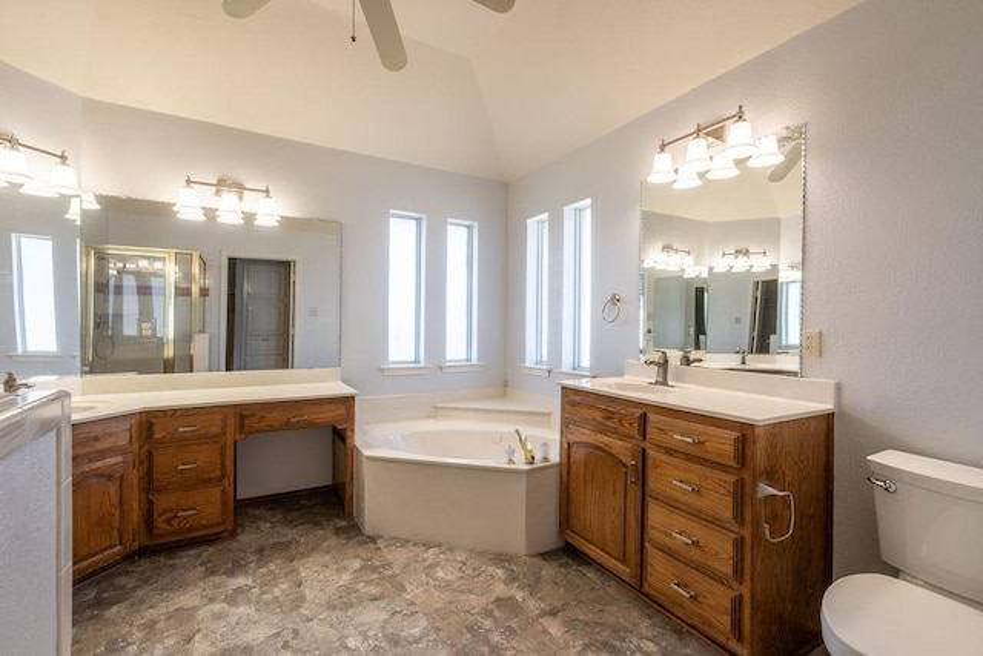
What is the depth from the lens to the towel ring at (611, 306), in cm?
291.2
